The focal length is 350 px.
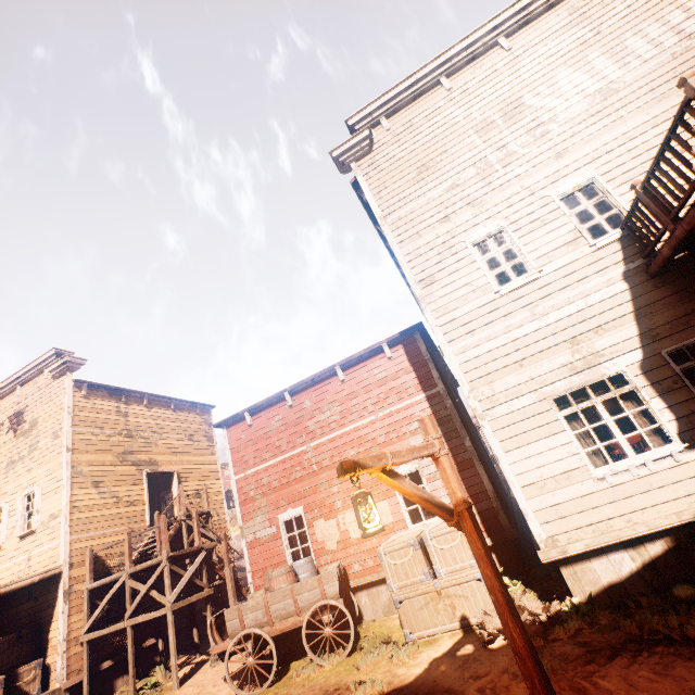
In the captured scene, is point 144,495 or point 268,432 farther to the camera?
point 144,495

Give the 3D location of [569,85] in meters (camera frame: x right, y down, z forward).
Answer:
(5.33, -6.30, 8.34)

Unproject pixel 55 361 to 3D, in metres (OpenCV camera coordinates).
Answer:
(-12.30, 0.57, 14.66)

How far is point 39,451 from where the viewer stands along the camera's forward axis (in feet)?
45.8

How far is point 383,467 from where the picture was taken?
385 cm

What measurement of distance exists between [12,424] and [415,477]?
19337mm

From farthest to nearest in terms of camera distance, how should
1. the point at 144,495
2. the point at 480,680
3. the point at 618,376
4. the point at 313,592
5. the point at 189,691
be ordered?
1. the point at 144,495
2. the point at 189,691
3. the point at 313,592
4. the point at 618,376
5. the point at 480,680

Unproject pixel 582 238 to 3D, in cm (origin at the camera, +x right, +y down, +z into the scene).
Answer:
(489, -227, 723)

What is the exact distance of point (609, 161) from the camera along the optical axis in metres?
7.45

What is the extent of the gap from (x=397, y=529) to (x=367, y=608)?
89.5 inches

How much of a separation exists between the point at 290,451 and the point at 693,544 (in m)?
9.67

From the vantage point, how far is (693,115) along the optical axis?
175 inches

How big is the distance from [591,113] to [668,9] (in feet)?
9.67

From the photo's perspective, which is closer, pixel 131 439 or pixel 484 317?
pixel 484 317

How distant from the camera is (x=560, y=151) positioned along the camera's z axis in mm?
7949

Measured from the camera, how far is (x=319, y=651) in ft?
24.8

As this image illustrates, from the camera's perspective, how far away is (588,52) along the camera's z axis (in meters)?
8.39

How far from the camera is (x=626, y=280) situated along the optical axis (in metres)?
6.70

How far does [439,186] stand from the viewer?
8984 mm

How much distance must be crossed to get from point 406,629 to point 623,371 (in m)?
6.61

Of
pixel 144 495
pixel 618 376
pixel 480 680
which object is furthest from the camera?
pixel 144 495

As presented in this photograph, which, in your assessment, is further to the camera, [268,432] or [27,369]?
[27,369]

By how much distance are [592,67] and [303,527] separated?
48.1 feet
